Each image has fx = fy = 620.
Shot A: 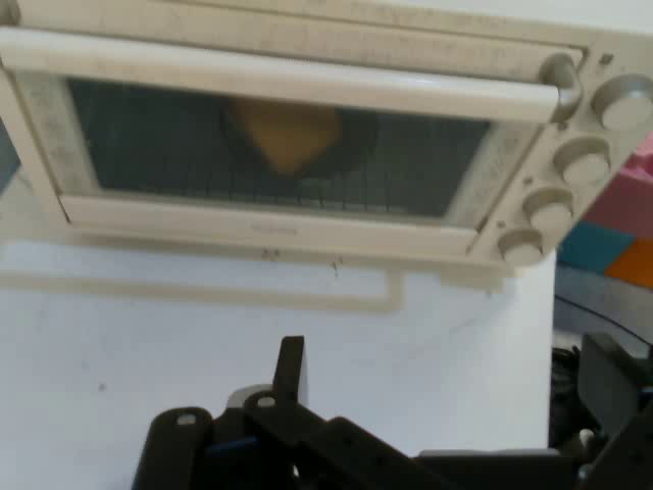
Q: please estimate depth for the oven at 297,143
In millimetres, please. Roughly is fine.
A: 496 mm.
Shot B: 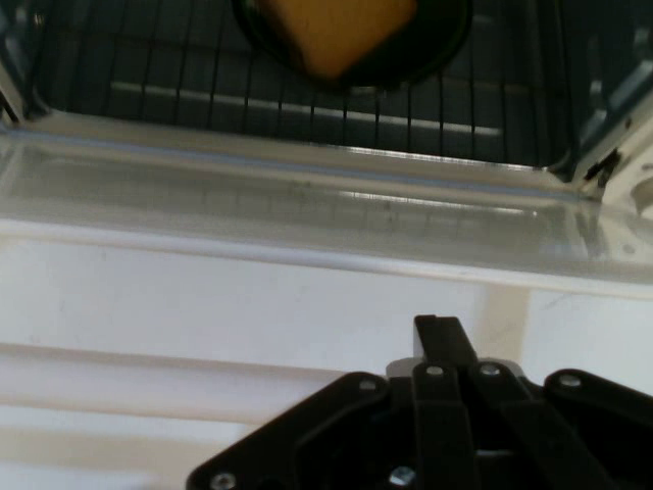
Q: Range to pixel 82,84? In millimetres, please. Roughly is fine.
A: 430 mm.
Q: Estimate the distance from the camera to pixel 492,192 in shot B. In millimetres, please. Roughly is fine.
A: 429 mm.
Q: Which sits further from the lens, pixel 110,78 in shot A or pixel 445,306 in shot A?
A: Pixel 445,306 in shot A.
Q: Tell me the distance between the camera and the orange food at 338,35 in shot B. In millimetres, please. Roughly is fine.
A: 403 mm.
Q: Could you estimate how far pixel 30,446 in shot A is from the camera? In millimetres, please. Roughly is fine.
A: 523 mm.
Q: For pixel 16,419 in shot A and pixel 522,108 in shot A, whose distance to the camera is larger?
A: Pixel 16,419 in shot A.
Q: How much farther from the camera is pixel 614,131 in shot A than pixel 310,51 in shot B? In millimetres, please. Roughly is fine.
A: 66 mm.
